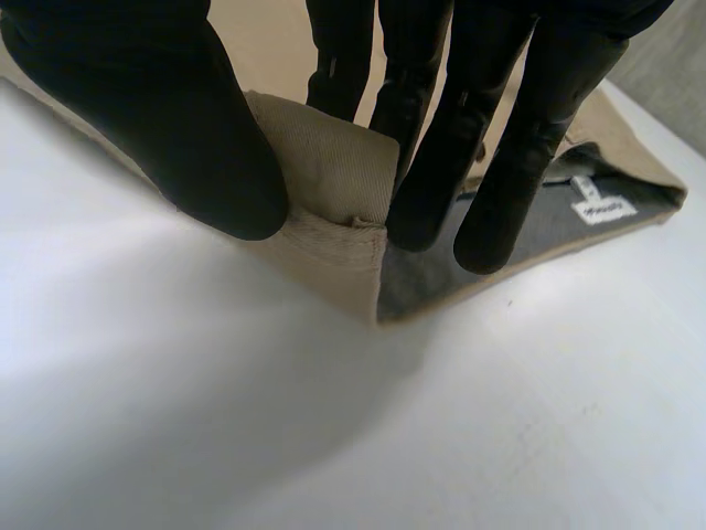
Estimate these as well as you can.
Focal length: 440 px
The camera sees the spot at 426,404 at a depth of 14.0 centimeters.
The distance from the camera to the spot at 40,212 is 13.3 centimeters.
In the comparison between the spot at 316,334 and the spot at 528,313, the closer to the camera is the spot at 316,334.
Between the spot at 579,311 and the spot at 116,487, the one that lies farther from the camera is the spot at 579,311.
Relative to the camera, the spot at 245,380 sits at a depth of 12.3 centimeters.
